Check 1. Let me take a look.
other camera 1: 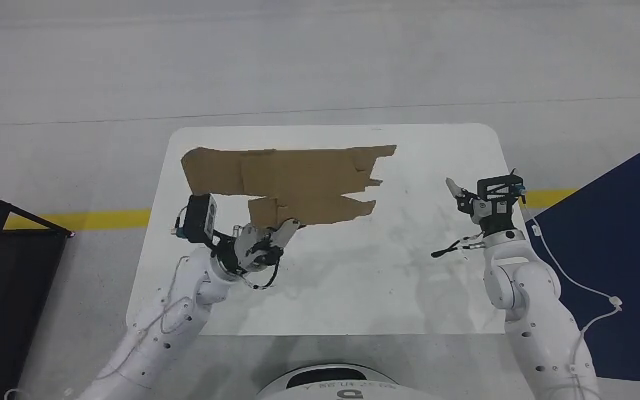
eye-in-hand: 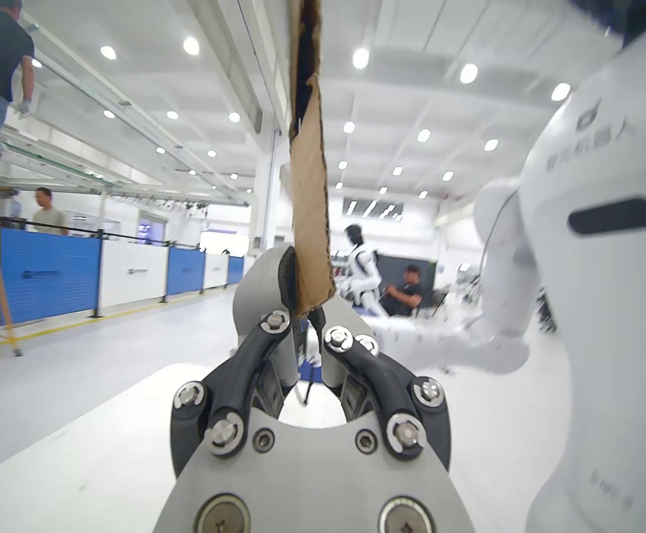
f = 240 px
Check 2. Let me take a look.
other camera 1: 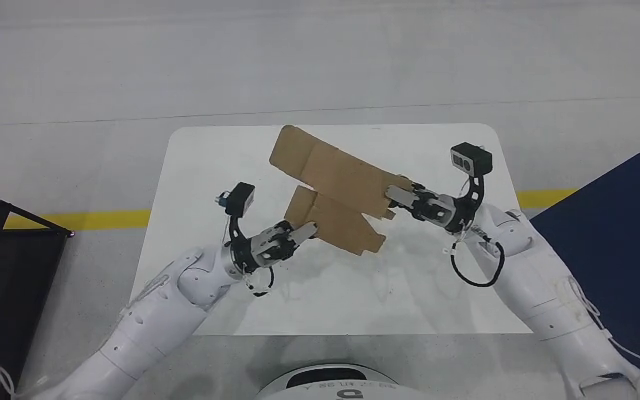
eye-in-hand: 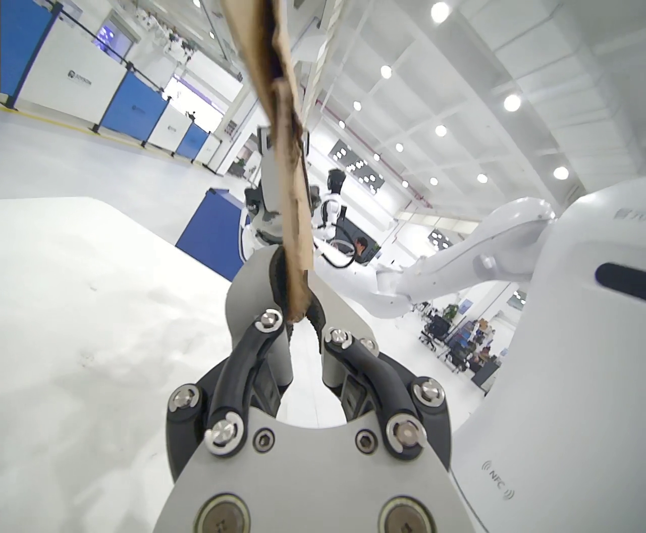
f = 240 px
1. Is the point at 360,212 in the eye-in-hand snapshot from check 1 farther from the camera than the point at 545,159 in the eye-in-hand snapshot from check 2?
Yes
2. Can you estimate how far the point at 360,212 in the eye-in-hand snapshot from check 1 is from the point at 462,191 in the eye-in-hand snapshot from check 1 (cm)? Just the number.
322
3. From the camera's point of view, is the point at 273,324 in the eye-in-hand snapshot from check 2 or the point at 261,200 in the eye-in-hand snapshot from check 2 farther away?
point at 261,200 in the eye-in-hand snapshot from check 2
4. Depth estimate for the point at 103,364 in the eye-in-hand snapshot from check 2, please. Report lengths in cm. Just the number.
28
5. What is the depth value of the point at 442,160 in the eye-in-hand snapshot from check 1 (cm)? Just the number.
659
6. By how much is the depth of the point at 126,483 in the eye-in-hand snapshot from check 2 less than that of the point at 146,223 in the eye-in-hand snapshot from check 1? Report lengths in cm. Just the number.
607
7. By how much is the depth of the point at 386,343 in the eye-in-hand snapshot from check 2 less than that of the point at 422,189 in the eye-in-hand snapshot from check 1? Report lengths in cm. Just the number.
374
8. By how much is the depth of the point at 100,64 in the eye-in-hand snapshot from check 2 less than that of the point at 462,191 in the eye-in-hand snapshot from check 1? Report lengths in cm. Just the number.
461
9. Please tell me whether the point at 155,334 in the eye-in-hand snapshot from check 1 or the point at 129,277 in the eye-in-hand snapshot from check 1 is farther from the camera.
point at 129,277 in the eye-in-hand snapshot from check 1
